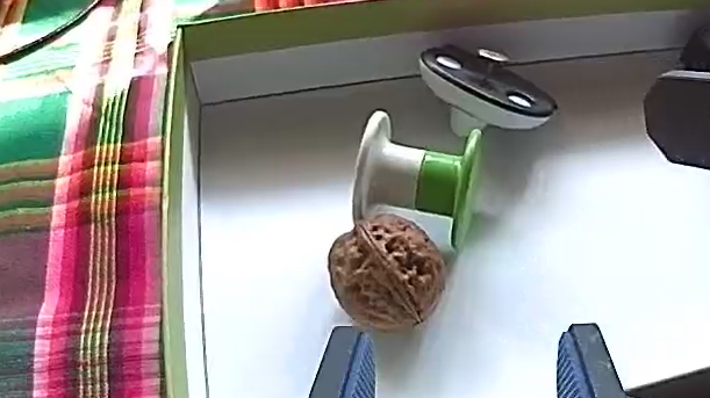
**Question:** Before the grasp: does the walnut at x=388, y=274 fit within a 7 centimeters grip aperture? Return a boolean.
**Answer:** True

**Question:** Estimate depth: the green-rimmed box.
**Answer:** The green-rimmed box sits about 20.6 centimeters away.

